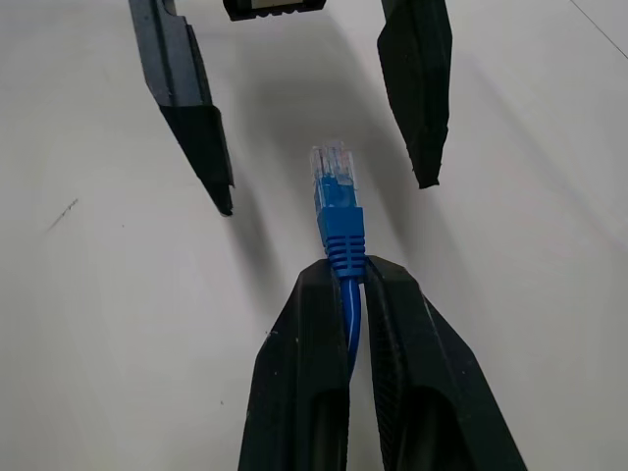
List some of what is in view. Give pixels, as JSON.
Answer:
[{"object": "blue ethernet cable", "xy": [335, 210]}]

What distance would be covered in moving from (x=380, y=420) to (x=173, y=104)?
8.8 cm

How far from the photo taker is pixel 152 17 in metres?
0.10

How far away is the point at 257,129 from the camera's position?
0.20 m

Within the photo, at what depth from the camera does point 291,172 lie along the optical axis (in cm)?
18.5

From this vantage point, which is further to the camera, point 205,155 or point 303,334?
point 205,155

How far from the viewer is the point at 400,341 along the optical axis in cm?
6.6

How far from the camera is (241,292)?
0.16 m

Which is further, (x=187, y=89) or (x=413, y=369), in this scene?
(x=187, y=89)

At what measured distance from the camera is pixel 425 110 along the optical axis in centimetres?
11.1

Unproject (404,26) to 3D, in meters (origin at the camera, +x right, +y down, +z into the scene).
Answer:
(0.028, -0.061, 0.112)

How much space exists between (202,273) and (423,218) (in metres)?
0.10

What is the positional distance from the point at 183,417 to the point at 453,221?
0.14 metres

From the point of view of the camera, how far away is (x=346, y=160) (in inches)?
4.37

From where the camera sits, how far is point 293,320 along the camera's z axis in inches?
2.87

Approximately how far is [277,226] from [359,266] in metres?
0.08

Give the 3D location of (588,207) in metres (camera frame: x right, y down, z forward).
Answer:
(0.142, -0.014, 0.196)
